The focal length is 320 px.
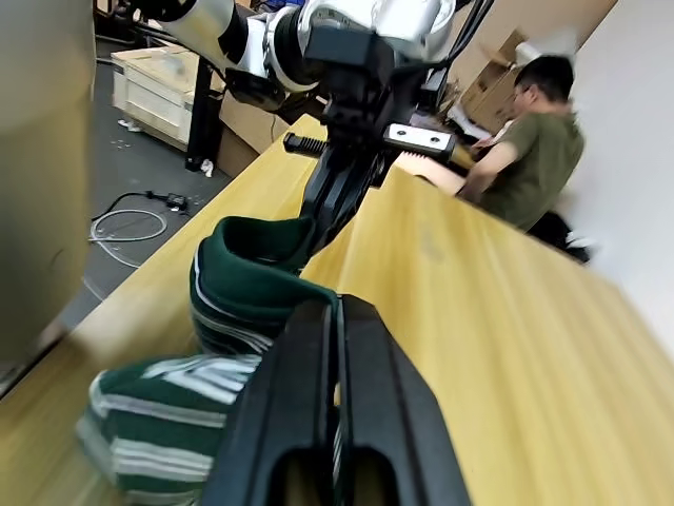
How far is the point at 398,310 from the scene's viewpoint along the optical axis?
49.0cm

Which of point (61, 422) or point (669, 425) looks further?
point (669, 425)

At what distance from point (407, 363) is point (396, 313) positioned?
0.42 m

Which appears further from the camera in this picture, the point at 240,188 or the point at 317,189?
the point at 240,188

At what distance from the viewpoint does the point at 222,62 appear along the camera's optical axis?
33.2 cm

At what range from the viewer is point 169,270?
373mm

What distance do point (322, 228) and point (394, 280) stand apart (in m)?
0.32

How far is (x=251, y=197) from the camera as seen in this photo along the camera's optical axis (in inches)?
20.59

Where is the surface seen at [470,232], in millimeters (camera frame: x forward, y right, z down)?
(808, 335, -99)

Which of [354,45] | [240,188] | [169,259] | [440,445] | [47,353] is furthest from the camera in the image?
[240,188]

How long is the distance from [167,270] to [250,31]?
269mm

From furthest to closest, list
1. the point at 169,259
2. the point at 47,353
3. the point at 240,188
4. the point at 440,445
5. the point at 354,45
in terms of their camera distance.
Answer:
the point at 240,188, the point at 169,259, the point at 47,353, the point at 354,45, the point at 440,445

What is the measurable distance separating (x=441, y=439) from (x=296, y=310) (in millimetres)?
45

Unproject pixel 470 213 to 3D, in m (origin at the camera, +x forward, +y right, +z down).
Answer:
(0.907, 0.376, -0.165)

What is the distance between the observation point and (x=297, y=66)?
311 mm

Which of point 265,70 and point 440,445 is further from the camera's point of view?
point 265,70

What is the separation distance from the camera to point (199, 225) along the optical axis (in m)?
0.44

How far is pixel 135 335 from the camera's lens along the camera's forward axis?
0.31 meters

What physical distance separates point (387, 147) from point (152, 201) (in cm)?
139.7

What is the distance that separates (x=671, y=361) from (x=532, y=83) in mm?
975

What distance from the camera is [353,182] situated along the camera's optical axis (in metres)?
0.25

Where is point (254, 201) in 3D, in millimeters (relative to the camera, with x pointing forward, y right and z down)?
(518, -135, -113)

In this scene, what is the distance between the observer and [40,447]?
0.760ft
